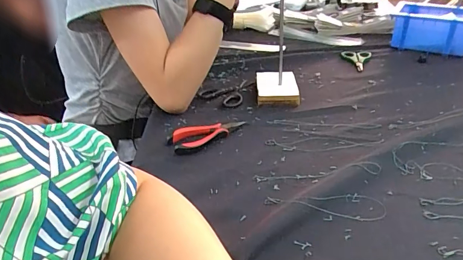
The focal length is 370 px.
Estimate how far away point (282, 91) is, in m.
0.627
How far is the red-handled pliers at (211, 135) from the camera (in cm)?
52.3
